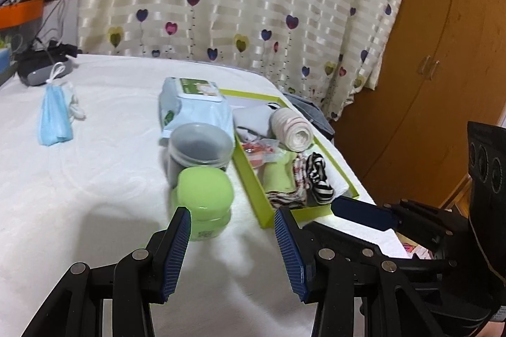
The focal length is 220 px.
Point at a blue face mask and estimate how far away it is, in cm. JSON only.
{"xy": [54, 117], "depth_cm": 22.5}
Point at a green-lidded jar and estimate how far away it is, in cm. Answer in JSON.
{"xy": [205, 202], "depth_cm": 17.3}
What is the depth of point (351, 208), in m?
0.157
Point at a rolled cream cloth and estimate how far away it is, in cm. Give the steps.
Pixel: (291, 128)
Endpoints: (279, 143), (301, 116)
Size in pixels = sqrt((301 - 279)^2 + (143 - 116)^2) = 35 px
Actual size: about 4.9 cm
Depth = focal length * actual size / size in pixels = 220 * 4.9 / 35 = 30.8 cm
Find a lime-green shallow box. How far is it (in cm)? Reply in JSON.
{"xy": [257, 199], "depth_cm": 24.6}
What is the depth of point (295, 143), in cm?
29.7
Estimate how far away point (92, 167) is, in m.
0.232
